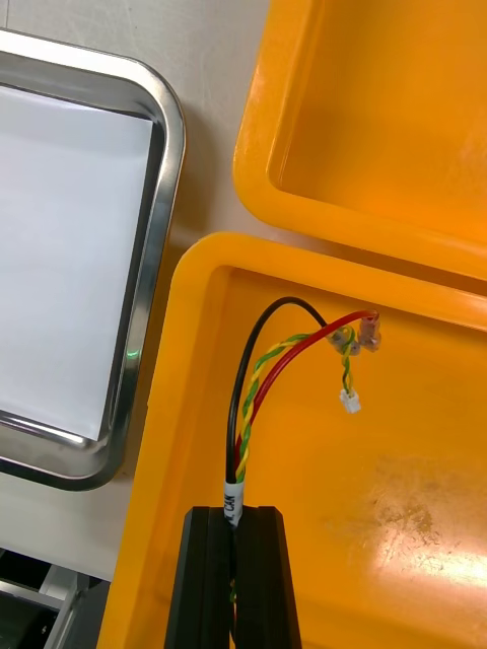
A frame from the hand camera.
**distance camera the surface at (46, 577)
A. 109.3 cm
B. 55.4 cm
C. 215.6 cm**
B.

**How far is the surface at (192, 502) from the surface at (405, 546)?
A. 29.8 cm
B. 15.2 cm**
B.

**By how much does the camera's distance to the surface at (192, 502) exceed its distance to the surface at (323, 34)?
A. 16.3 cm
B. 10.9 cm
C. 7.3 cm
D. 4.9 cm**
C.

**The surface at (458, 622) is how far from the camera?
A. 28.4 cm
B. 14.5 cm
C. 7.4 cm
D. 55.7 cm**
A.

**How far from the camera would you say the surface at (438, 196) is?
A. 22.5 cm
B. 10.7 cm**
A.

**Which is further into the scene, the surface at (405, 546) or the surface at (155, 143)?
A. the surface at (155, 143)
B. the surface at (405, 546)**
B.

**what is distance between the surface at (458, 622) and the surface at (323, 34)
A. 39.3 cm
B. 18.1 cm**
A.

